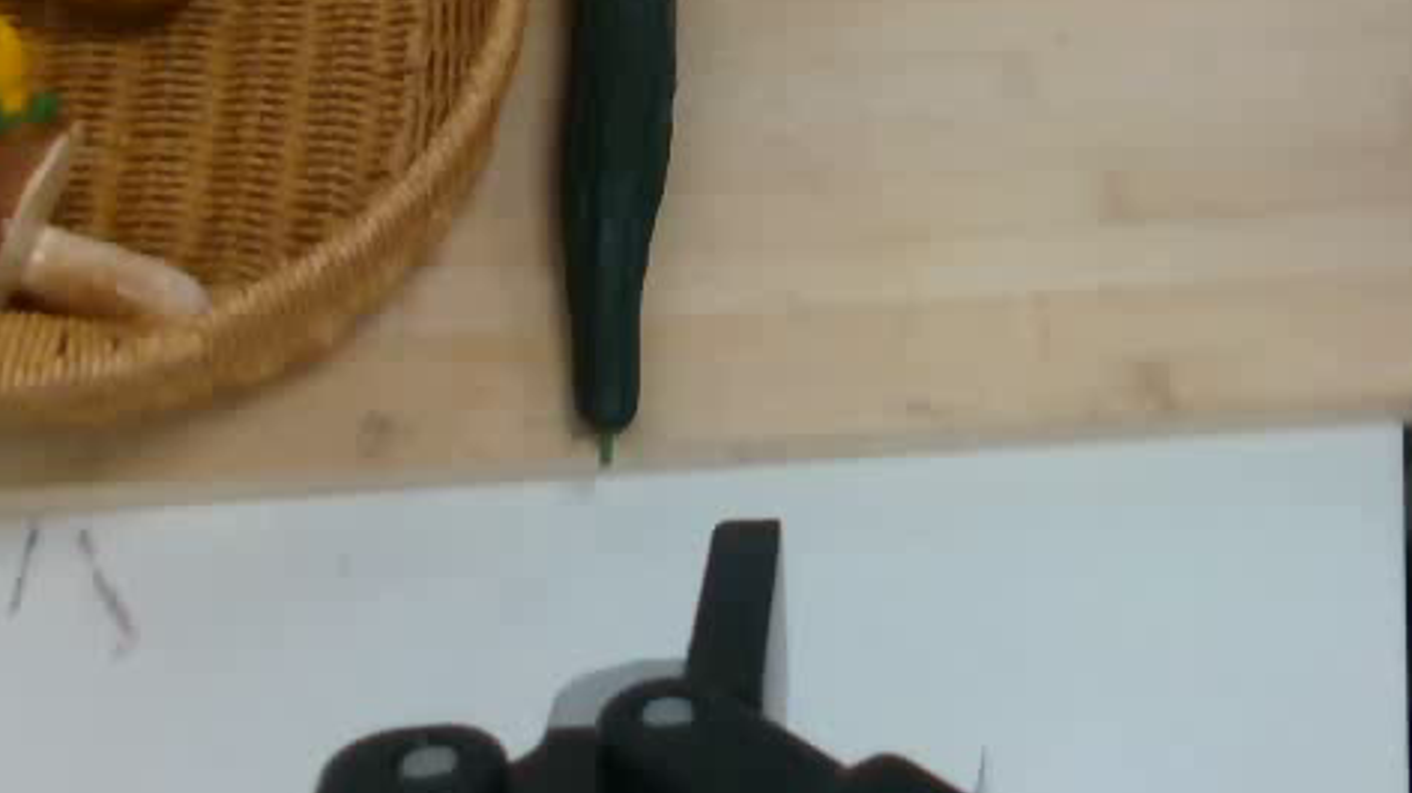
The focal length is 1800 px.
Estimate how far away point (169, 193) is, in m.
0.58
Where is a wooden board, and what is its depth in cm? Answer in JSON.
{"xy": [1093, 124], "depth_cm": 61.2}
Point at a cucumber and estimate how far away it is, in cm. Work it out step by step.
Location: (620, 124)
Edges: (572, 53), (674, 53)
Apparent size = 674 − 572 = 102 px
Physical size ≈ 3.3 cm
Depth = focal length × physical size ÷ apparent size = 1800 × 3.3 ÷ 102 = 58.2 cm
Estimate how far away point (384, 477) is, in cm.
54.7
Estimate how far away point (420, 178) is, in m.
0.51
